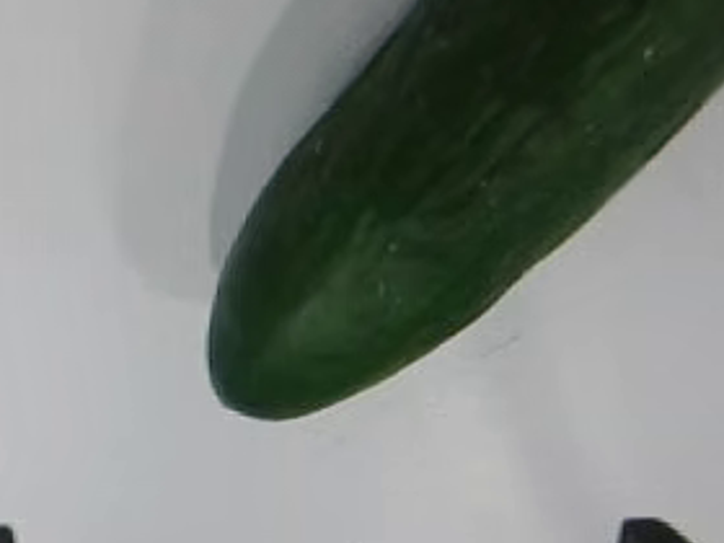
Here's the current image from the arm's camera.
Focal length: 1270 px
**What's the distance from my viewpoint to the cucumber at [575, 60]?
A. 16 centimetres
B. 31 centimetres
C. 60 centimetres
D. 116 centimetres**
A

**Measure the straight-line distance from the cucumber at [575, 60] to the spot at pixel [94, 234].
A. 10 centimetres
B. 19 centimetres
C. 5 centimetres**
A

**closer to camera: the spot at pixel [285, 270] or the spot at pixel [94, 234]?
A. the spot at pixel [94, 234]
B. the spot at pixel [285, 270]**
B

**Would the spot at pixel [285, 337] be farther from the viewpoint than the spot at pixel [577, 244]?
A. No
B. Yes**
A

**depth from camera for the spot at pixel [151, 140]
A. 12 centimetres
B. 21 centimetres**
B

**What's the depth of the spot at pixel [171, 479] in this frame?
A. 12 centimetres
B. 52 centimetres
C. 25 centimetres**
C

**Checking: how far is the spot at pixel [371, 502] from my camera right now?
A. 24 centimetres
B. 79 centimetres
C. 44 centimetres**
A

